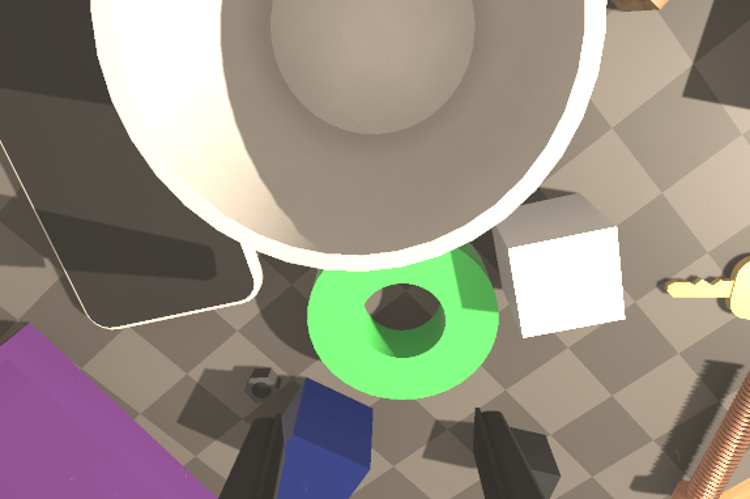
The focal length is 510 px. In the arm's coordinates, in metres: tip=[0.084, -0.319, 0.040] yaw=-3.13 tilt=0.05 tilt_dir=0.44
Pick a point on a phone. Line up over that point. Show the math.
Phone: pixel (82, 140)
Spot straight below the gripper: (383, 282)
Offset right in the picture ≈ -0.104 m
Offset up in the picture ≈ 0.061 m
Picture right, in the arm's axes = (cos(yaw), sin(yaw)) = (cos(-3.13), sin(-3.13)) = (-1.000, -0.012)
Picture up, in the arm's axes = (-sin(yaw), cos(yaw)) = (0.012, -1.000)
Move = offset right * picture right + offset up * picture up = -0.104 * (-1.000, -0.012) + 0.061 * (0.012, -1.000) = (0.105, -0.060) m
Goal = tip + move = (0.084, -0.319) + (0.105, -0.060) = (0.189, -0.379) m
Length of the move = sqrt(0.105^2 + (-0.060)^2) = 0.121 m
Lined up before moving (within 0.02 m)? 0.121 >= 0.02, so no
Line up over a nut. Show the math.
Nut: pixel (259, 391)
Spot straight below the gripper: (383, 282)
Offset right in the picture ≈ -0.055 m
Offset up in the picture ≈ -0.050 m
Picture right, in the arm's axes = (cos(yaw), sin(yaw)) = (cos(-3.13), sin(-3.13)) = (-1.000, -0.012)
Picture up, in the arm's axes = (-sin(yaw), cos(yaw)) = (0.012, -1.000)
Move = offset right * picture right + offset up * picture up = -0.055 * (-1.000, -0.012) + (-0.050) * (0.012, -1.000) = (0.054, 0.051) m
Goal = tip + move = (0.084, -0.319) + (0.054, 0.051) = (0.138, -0.268) m
Length of the move = sqrt(0.054^2 + 0.051^2) = 0.074 m
Lined up before moving (within 0.02 m)? 0.074 >= 0.02, so no
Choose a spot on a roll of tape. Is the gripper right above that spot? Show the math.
Roll of tape: pixel (410, 350)
Spot straight below the gripper: (383, 282)
Offset right in the picture ≈ 0.011 m
Offset up in the picture ≈ -0.022 m
Picture right, in the arm's axes = (cos(yaw), sin(yaw)) = (cos(-3.13), sin(-3.13)) = (-1.000, -0.012)
Picture up, in the arm's axes = (-sin(yaw), cos(yaw)) = (0.012, -1.000)
Move = offset right * picture right + offset up * picture up = 0.011 * (-1.000, -0.012) + (-0.022) * (0.012, -1.000) = (-0.011, 0.022) m
Goal = tip + move = (0.084, -0.319) + (-0.011, 0.022) = (0.073, -0.297) m
Length of the move = sqrt((-0.011)^2 + 0.022^2) = 0.025 m
Lined up (within 0.02 m)? 0.025 >= 0.02, so no
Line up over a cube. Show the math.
Cube: pixel (324, 450)
Spot straight below the gripper: (383, 282)
Offset right in the picture ≈ -0.023 m
Offset up in the picture ≈ -0.053 m
Picture right, in the arm's axes = (cos(yaw), sin(yaw)) = (cos(-3.13), sin(-3.13)) = (-1.000, -0.012)
Picture up, in the arm's axes = (-sin(yaw), cos(yaw)) = (0.012, -1.000)
Move = offset right * picture right + offset up * picture up = -0.023 * (-1.000, -0.012) + (-0.053) * (0.012, -1.000) = (0.022, 0.053) m
Goal = tip + move = (0.084, -0.319) + (0.022, 0.053) = (0.106, -0.266) m
Length of the move = sqrt(0.022^2 + 0.053^2) = 0.057 m
Lined up before moving (within 0.02 m)? 0.057 >= 0.02, so no
